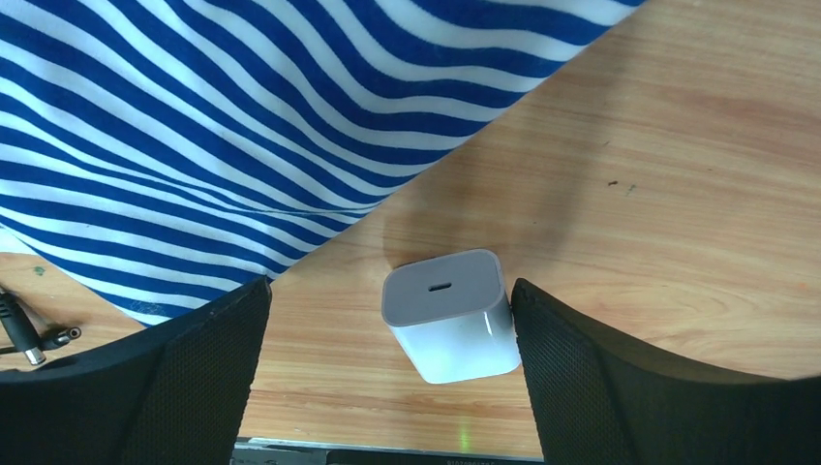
Q: Quick sanity check: is the striped cloth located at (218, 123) closer than 4.3 cm to the end effector tips?
A: No
